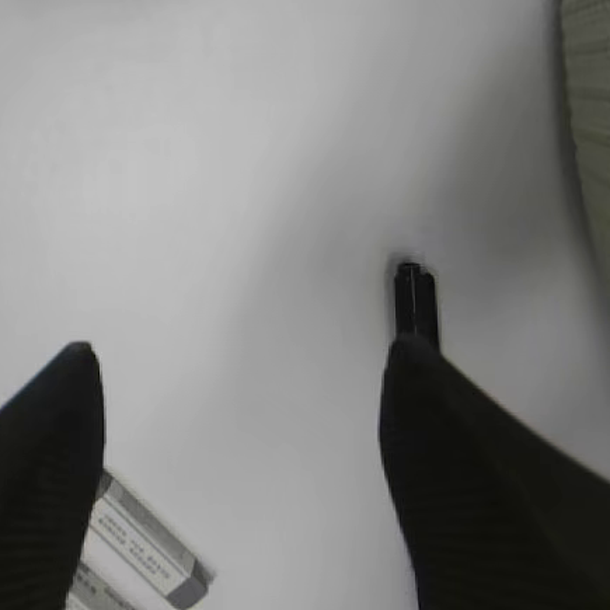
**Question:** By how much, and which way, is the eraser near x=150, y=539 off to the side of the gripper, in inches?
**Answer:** 1.3in left

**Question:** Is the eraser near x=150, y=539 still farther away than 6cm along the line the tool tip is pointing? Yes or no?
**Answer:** yes

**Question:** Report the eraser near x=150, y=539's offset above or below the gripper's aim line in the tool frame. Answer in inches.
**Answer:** 5.0in down

